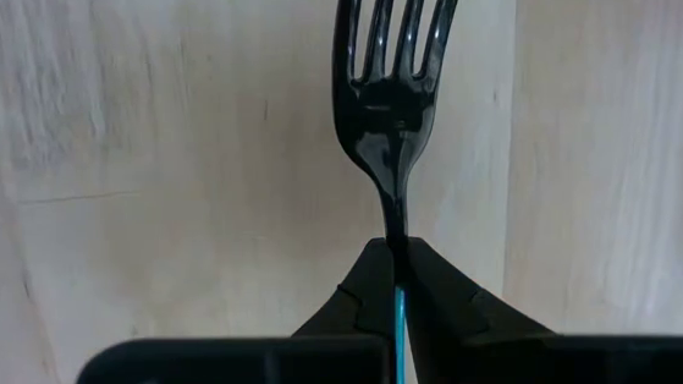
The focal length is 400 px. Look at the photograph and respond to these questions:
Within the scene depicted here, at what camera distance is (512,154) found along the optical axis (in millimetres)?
122

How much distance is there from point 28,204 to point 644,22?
0.184 metres

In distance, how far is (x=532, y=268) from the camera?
0.442 ft

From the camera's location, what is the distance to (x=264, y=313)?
0.120m

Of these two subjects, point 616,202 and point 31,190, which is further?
point 616,202

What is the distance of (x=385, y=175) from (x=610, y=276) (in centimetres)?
10.6

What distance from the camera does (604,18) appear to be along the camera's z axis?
0.117 metres

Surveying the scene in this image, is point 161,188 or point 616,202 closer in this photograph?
point 161,188

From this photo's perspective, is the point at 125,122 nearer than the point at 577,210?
Yes

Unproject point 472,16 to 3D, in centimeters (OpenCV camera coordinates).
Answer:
(3.7, -5.0, 10.9)

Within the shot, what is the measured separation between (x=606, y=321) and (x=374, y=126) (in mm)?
126

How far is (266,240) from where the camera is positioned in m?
0.115

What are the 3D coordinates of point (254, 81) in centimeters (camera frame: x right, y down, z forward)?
(-2.2, -2.9, 10.3)

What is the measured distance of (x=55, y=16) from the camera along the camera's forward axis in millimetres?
92

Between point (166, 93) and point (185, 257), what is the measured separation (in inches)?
1.73

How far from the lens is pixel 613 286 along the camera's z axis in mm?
144

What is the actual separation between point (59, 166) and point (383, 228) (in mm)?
86

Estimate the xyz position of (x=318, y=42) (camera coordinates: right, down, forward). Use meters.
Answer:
(-0.006, -0.039, 0.104)

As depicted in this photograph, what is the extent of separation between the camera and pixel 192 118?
103 mm

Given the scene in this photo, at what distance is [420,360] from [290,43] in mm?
82

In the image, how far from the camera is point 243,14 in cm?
9.9
